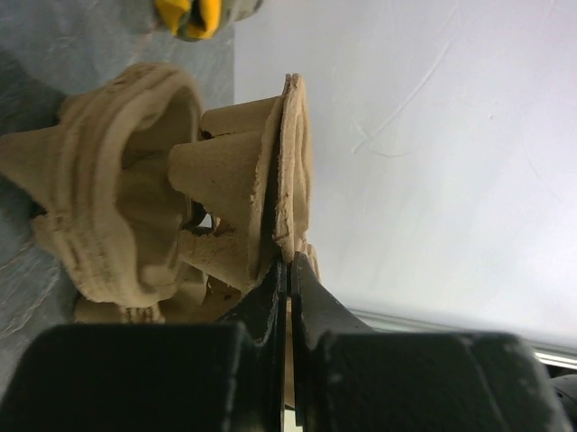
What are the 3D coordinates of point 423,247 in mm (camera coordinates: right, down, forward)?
(245, 57, 669)

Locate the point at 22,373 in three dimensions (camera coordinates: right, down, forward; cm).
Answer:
(-2.5, 1.4, 3.2)

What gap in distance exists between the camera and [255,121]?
0.516 feet

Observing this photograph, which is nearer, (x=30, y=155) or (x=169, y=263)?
(x=30, y=155)

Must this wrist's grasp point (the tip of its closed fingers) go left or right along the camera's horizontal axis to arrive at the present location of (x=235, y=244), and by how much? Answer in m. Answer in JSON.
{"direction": "left", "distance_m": 0.023}

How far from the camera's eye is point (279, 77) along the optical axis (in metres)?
0.517

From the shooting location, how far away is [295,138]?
13.7 centimetres

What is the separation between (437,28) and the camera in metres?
0.452

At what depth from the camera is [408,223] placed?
2.102 ft

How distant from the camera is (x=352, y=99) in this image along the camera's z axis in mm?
521

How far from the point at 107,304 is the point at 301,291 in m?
0.154

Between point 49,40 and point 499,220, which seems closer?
point 49,40

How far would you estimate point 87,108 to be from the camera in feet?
0.425

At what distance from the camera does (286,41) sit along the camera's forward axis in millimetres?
487

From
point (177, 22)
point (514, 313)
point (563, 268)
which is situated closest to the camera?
point (177, 22)

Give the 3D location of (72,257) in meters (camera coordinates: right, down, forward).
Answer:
(-0.084, 0.016, 0.134)

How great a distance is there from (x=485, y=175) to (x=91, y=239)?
582 mm

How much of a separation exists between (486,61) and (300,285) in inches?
19.54

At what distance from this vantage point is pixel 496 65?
46.5cm

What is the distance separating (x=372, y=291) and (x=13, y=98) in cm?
71.1

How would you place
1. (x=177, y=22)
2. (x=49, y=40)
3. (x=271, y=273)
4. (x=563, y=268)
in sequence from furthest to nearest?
(x=563, y=268), (x=177, y=22), (x=49, y=40), (x=271, y=273)

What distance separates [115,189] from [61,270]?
3.96 inches

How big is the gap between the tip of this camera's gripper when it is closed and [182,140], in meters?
0.086

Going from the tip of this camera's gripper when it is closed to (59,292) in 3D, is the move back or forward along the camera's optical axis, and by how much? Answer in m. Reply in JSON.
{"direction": "forward", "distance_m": 0.046}

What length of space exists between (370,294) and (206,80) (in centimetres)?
57.1

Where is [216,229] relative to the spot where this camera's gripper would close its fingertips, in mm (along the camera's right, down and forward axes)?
(-33, -13, 8)

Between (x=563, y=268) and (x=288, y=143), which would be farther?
(x=563, y=268)
